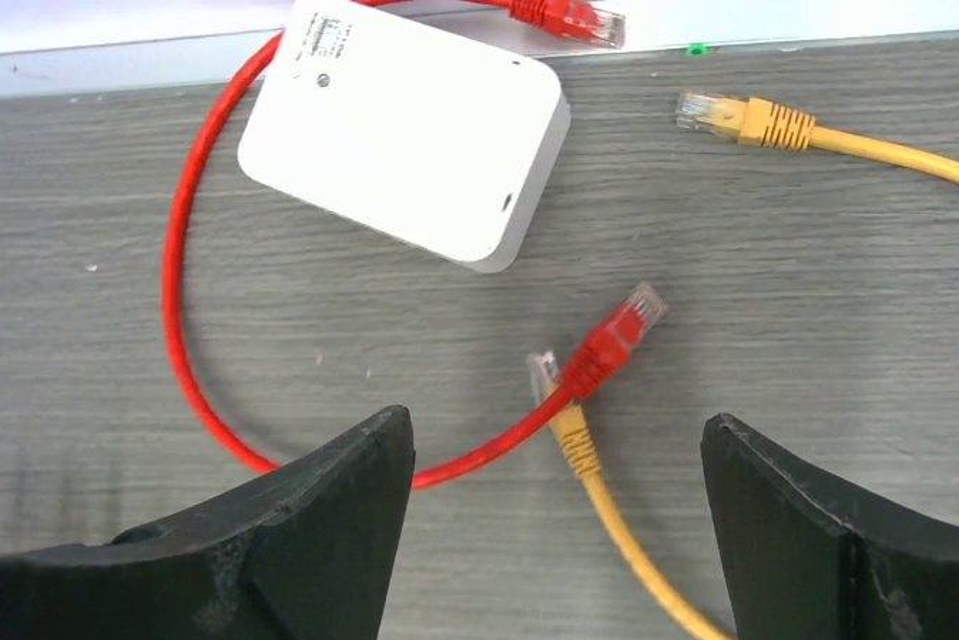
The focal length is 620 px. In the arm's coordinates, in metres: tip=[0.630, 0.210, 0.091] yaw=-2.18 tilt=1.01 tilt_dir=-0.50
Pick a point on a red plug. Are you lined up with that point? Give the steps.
Red plug: at (612, 341)
Where the gripper would land if lowered straight down: (584, 425)
Offset right in the picture ≈ 0.009 m
Offset up in the picture ≈ 0.027 m
Picture right, in the arm's axes = (cos(yaw), sin(yaw)) = (cos(-2.18), sin(-2.18)) = (-0.572, -0.820)
Picture up, in the arm's axes = (-sin(yaw), cos(yaw)) = (0.820, -0.572)
Move = offset right × picture right + offset up × picture up = 0.009 × (-0.572, -0.820) + 0.027 × (0.820, -0.572) = (0.017, -0.023) m
Target = tip + move = (0.630, 0.210) + (0.017, -0.023) = (0.647, 0.187) m
Length of the move = √(0.017² + (-0.023)²) = 0.029 m
Lined up (within 0.02 m)? 0.029 ≥ 0.02, so no
